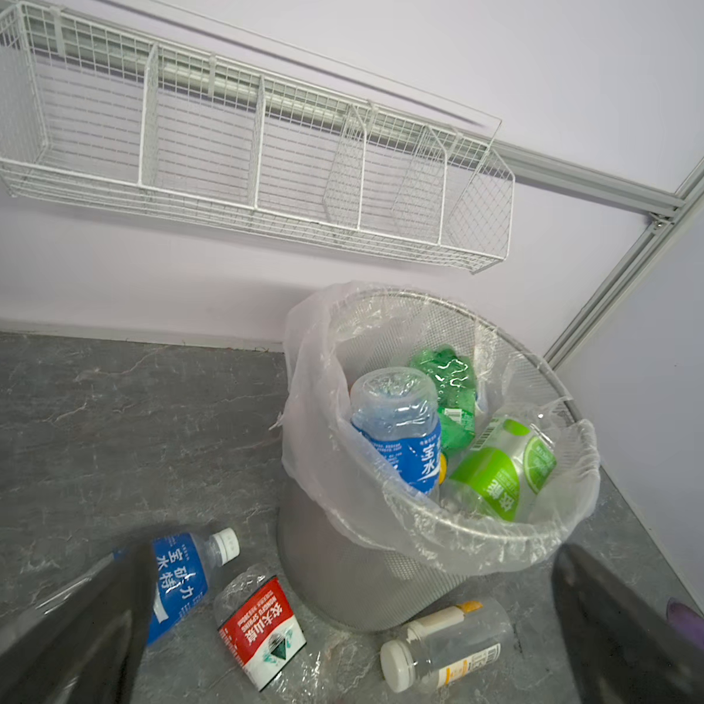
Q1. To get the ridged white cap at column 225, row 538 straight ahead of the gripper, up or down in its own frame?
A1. Down

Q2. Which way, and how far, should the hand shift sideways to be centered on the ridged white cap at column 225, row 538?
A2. Left 5.0 inches

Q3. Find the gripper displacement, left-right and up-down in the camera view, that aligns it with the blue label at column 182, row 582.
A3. Left 6.1 inches; down 10.9 inches

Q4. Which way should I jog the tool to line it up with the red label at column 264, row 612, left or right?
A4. Left

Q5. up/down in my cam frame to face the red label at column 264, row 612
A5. Down

